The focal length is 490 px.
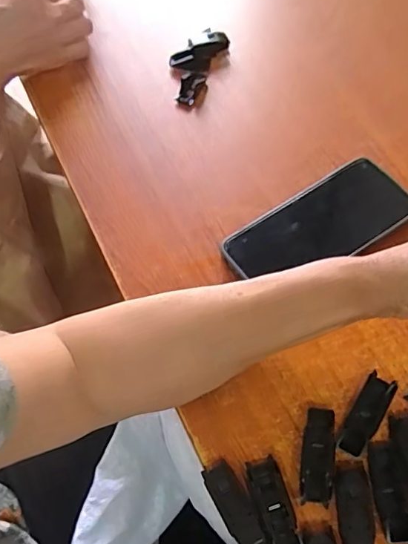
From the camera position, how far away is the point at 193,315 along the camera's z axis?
0.322m

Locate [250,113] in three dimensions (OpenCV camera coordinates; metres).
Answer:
(0.047, -0.151, 0.518)

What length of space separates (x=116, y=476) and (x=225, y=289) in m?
0.219

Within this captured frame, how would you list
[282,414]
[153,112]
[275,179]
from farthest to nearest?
[153,112], [275,179], [282,414]

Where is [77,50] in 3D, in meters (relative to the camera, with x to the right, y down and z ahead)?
(-0.129, -0.223, 0.564)

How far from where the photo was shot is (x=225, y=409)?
1.157 ft

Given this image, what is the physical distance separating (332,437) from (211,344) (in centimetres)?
10.8

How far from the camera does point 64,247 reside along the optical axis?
84.8cm

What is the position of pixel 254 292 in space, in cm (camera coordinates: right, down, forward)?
(3.4, 1.5, 32.6)

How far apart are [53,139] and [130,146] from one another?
2.92 inches

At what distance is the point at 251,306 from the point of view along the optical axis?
32.1 centimetres

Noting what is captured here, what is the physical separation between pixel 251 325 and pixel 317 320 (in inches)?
1.73

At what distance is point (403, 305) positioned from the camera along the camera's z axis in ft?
1.002

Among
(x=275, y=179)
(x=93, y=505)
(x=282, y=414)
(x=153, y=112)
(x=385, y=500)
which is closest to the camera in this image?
(x=385, y=500)

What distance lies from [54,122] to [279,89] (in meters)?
0.228

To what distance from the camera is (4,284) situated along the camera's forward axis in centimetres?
68.0

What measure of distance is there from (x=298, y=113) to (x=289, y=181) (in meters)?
0.093

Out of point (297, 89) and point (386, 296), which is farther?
point (297, 89)

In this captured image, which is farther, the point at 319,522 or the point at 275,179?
the point at 275,179

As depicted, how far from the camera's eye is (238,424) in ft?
1.134

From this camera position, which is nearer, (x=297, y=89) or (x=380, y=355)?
(x=380, y=355)

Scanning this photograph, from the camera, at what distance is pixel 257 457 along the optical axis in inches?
13.07

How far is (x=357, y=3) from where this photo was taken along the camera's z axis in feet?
1.985
